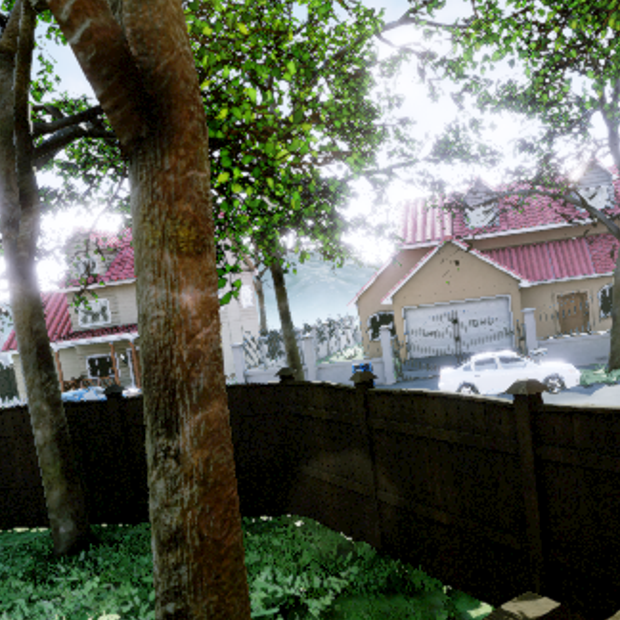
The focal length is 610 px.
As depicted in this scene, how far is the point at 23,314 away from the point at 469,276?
74.0ft

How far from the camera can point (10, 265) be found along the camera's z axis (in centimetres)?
1034

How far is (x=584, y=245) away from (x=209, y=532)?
110ft

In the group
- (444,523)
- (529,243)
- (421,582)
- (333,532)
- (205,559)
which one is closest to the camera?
(205,559)

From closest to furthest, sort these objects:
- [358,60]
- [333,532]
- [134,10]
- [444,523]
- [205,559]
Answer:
[205,559] → [134,10] → [444,523] → [333,532] → [358,60]

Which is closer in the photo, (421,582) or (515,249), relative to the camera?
(421,582)

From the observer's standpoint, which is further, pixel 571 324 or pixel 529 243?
pixel 529 243

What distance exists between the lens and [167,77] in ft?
11.0

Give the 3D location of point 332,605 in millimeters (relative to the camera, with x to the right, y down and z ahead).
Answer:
(286, 3678, 7233)

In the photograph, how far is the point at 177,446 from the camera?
3.17 m

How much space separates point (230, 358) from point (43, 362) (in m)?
25.1

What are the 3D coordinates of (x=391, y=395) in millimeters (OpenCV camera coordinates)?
(1058, 1117, 7693)

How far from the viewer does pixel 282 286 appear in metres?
24.0

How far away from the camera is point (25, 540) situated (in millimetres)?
11038

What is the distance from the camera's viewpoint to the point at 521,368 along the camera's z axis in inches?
771

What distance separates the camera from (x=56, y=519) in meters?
10.1

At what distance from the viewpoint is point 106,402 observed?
1133 cm

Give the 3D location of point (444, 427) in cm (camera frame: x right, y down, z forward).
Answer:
(156, 137, 684)

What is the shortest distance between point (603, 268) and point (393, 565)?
2769 centimetres

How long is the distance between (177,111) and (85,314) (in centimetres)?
3363

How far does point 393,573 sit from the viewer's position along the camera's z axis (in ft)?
24.4

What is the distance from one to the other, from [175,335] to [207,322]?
20cm

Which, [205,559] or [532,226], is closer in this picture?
[205,559]
